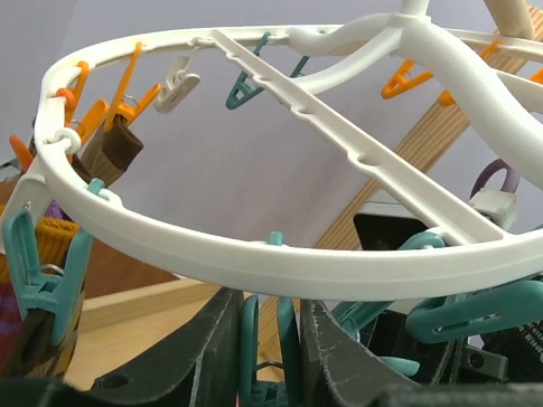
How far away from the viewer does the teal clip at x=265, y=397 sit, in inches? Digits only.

4.8

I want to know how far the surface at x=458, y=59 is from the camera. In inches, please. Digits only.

8.7

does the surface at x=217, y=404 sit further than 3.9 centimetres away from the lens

yes

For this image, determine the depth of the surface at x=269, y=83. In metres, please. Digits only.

0.265

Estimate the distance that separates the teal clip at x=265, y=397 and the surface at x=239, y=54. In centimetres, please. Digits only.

25.0

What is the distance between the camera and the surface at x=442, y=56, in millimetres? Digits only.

230

